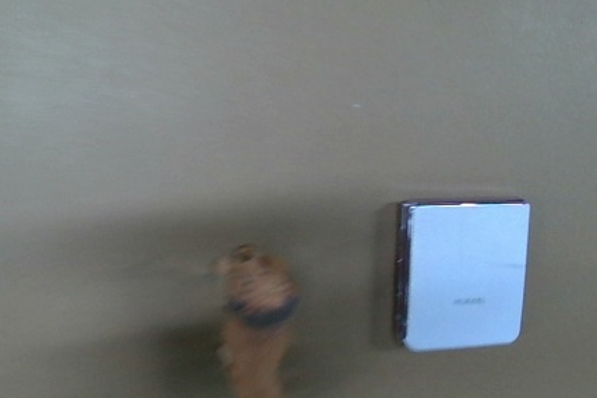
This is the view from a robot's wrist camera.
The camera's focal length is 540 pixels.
<question>From the camera's viewpoint, would 'go left of the phone at (462, 274)' be a good hint for finding the lion statue at (250, 340)?</question>
<answer>yes</answer>
<question>Scanning the picture right to left like Arabic text, which would you reach first, the lion statue at (250, 340) or the phone at (462, 274)?</question>
<answer>the phone</answer>
